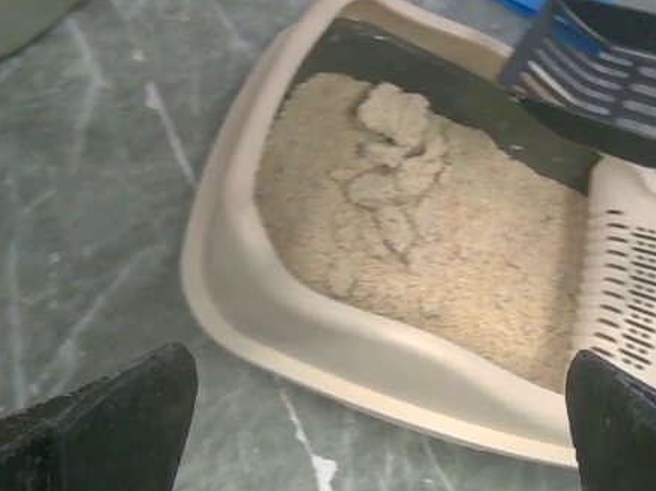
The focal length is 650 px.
1. I want to know how far the point at (637, 27) is from the camera.
367 mm
2. Is it the case that the point at (199, 189) is closer to the camera than the point at (514, 73)?
No
3. Depth-wise, the point at (543, 414) or the point at (104, 39): which comes first?
The point at (543, 414)
